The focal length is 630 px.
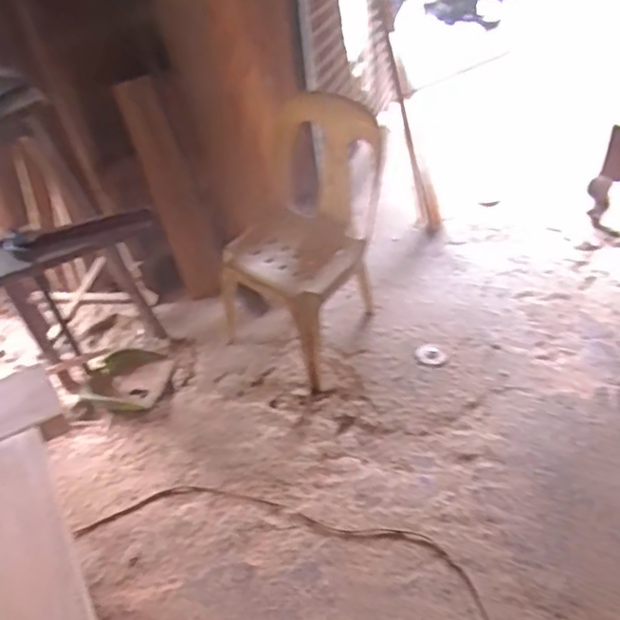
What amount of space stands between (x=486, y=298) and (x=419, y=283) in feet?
0.781

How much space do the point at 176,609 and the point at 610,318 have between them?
157.7 cm

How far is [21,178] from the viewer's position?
212.4 cm

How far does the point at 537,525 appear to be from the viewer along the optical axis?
1508 mm

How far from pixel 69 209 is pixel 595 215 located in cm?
195.3

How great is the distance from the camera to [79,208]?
2.052 m

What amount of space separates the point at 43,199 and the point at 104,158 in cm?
25.1

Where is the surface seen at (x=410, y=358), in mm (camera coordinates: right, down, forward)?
(316, 154, 2005)

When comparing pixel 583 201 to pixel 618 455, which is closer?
pixel 618 455

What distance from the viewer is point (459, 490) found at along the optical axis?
1606 millimetres

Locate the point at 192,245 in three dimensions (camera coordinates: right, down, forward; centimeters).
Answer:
(-47.9, -26.6, 259.2)

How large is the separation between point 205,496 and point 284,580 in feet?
1.097

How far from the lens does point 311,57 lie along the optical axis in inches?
79.08

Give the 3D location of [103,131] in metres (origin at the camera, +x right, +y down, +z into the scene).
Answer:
(-0.672, -0.582, 2.066)

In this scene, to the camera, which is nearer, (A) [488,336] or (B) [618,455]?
(B) [618,455]

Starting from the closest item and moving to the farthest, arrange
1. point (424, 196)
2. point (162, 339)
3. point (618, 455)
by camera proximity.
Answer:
point (618, 455) < point (162, 339) < point (424, 196)

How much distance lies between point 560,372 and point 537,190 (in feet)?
3.423

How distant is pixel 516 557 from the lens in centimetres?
145.1

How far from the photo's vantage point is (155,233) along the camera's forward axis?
6.985ft

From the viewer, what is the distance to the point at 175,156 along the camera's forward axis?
212.2 centimetres

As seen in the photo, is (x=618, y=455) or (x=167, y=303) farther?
(x=167, y=303)

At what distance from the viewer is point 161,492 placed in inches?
67.08

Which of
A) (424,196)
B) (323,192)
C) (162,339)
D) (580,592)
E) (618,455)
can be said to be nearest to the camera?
(580,592)
